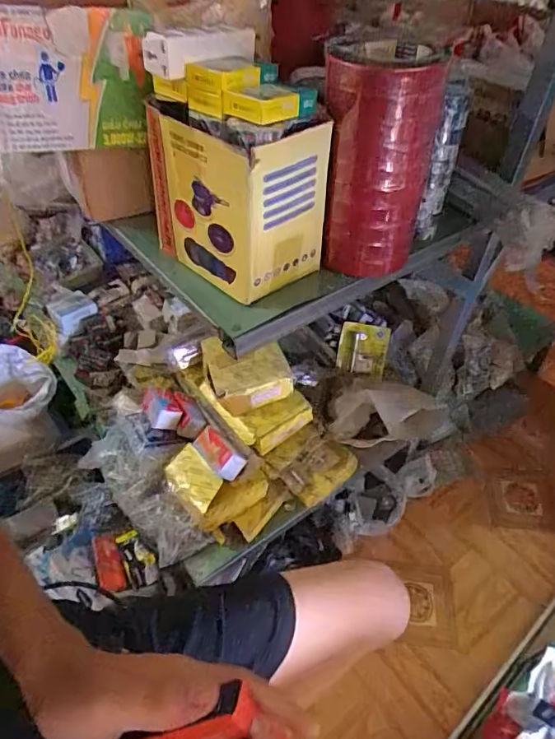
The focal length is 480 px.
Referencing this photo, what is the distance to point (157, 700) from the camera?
247mm

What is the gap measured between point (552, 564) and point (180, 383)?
3.095 ft

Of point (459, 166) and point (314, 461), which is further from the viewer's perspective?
point (314, 461)

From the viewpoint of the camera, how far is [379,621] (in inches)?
22.70

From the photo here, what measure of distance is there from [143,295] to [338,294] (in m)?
0.827

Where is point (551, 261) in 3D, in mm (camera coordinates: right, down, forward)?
(1007, -398, 1775)

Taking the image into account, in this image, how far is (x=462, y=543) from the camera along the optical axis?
1142 millimetres

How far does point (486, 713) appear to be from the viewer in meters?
0.816

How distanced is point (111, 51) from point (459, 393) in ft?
3.242

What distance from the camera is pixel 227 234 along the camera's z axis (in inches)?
19.87

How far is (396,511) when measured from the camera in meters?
1.101

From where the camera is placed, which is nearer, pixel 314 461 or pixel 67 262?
pixel 314 461

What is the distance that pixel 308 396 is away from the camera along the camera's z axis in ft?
3.430

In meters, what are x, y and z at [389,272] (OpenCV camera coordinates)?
(0.145, -0.125, 0.622)

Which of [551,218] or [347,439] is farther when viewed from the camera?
[347,439]

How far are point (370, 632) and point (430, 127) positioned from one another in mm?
558

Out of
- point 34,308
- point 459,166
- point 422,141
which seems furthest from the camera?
point 34,308

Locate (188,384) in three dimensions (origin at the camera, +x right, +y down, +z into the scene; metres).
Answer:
(-0.203, 0.035, 1.095)

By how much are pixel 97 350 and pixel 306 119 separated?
88.7cm

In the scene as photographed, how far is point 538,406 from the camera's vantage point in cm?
136.0

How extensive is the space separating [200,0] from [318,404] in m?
0.737

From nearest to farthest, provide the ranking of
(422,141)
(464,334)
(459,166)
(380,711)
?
1. (422,141)
2. (459,166)
3. (380,711)
4. (464,334)

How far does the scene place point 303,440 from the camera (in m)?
0.984
